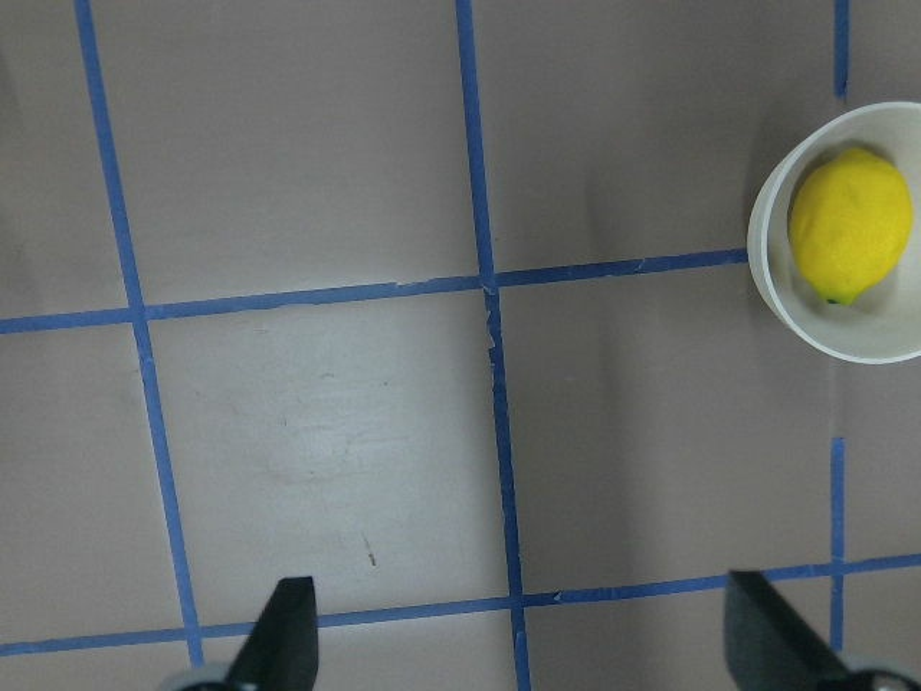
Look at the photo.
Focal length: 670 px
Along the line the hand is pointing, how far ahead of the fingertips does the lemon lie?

around 25 cm

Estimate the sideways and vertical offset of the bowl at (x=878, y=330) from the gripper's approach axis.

25 cm right, 4 cm up

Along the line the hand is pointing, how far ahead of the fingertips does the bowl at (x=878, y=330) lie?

around 28 cm

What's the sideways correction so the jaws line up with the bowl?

25 cm right

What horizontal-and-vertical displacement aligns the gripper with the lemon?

22 cm right, 12 cm up

